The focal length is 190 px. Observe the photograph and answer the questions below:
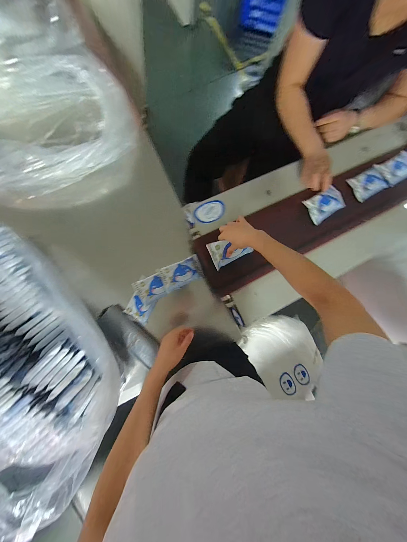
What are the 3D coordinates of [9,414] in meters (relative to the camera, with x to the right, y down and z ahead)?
(-0.446, 0.331, 0.429)

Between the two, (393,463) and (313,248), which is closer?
(393,463)

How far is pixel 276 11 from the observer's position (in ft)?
4.96

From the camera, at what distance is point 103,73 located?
1.786 ft

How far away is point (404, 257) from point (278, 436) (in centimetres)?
135.1

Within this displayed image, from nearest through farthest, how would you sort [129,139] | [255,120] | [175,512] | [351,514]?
[351,514] → [175,512] → [129,139] → [255,120]

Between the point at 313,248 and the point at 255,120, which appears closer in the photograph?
the point at 313,248

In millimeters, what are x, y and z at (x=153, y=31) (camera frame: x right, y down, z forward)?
(-435, -2073, 1613)

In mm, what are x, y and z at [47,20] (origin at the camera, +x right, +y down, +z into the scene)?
(-545, -878, 652)

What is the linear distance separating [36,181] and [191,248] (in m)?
0.51

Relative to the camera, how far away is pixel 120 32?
2.601 ft

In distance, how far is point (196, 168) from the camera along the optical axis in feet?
3.46

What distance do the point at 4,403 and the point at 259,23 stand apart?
2863 mm

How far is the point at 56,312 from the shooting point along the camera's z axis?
0.52 m

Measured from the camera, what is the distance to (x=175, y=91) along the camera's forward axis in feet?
4.57

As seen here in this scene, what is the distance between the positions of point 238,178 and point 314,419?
1045 mm

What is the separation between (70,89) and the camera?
0.61m

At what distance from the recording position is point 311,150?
0.57 metres

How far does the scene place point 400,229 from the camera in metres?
0.96

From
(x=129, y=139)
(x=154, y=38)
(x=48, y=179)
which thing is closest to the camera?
(x=48, y=179)

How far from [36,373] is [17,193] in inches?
20.92

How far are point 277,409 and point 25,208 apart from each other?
85.4 cm

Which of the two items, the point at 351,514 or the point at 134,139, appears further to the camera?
the point at 134,139
